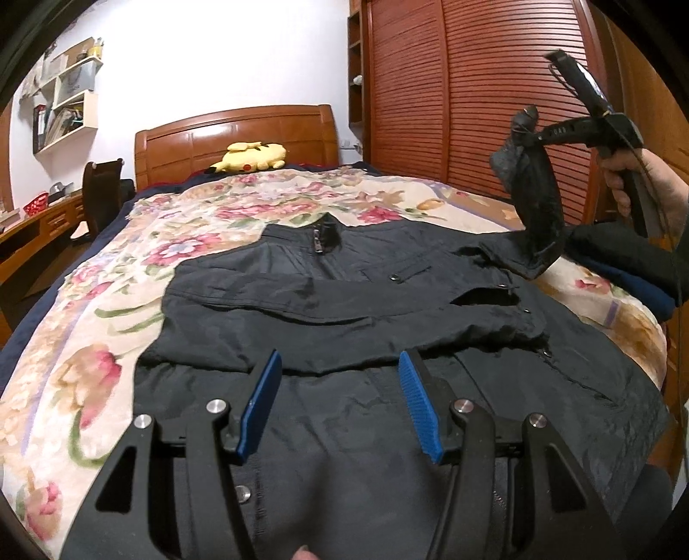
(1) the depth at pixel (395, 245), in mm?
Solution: The depth of pixel (395, 245) is 481 mm.
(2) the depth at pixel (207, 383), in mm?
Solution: The depth of pixel (207, 383) is 215 mm.
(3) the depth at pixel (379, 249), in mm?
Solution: The depth of pixel (379, 249) is 471 mm.
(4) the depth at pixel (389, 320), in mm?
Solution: The depth of pixel (389, 320) is 275 mm.
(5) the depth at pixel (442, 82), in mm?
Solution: The depth of pixel (442, 82) is 864 mm.
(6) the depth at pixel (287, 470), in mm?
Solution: The depth of pixel (287, 470) is 142 mm.
